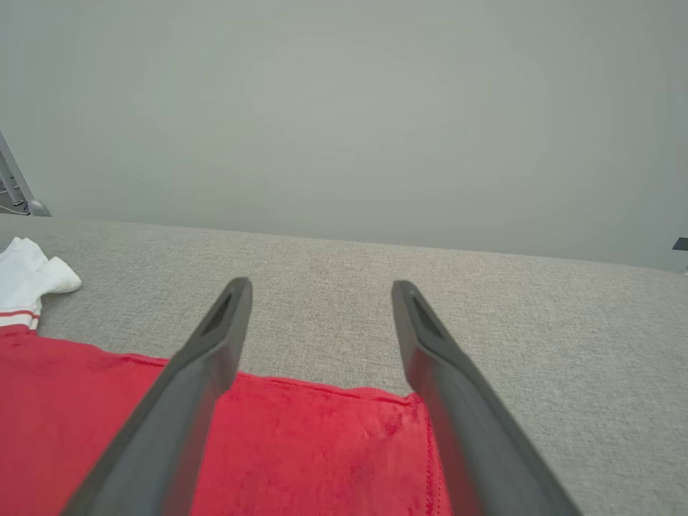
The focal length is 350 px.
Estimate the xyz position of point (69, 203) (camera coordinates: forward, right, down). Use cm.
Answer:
(65.9, -56.0, -11.1)

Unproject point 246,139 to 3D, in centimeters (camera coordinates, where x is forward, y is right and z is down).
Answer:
(51.4, -14.6, -17.8)

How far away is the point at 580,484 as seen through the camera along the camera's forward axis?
17.4cm

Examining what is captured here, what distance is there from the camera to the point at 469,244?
0.55 meters

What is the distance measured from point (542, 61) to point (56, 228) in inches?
22.76

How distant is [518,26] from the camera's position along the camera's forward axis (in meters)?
0.39

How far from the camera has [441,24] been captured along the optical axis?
1.314 ft

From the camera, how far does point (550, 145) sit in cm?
46.0

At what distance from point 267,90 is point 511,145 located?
32.6 centimetres

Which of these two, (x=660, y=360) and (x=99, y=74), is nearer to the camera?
(x=660, y=360)

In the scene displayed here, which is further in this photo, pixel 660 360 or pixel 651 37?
pixel 651 37

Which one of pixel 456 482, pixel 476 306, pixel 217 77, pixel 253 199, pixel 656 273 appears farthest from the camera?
pixel 253 199

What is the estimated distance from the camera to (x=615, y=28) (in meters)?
0.38

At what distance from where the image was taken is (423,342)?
0.08 meters

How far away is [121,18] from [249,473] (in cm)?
57.6

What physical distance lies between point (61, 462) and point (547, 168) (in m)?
0.56

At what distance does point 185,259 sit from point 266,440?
19.6 cm

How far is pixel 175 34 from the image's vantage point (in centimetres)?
44.3

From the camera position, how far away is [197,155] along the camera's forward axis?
0.54m

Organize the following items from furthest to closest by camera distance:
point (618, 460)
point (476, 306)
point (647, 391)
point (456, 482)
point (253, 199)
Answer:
1. point (253, 199)
2. point (476, 306)
3. point (647, 391)
4. point (618, 460)
5. point (456, 482)

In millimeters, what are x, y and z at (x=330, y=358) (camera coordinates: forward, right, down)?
(225, -9, 64)

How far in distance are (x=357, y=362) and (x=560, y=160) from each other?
40.7 cm

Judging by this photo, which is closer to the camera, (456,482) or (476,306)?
(456,482)
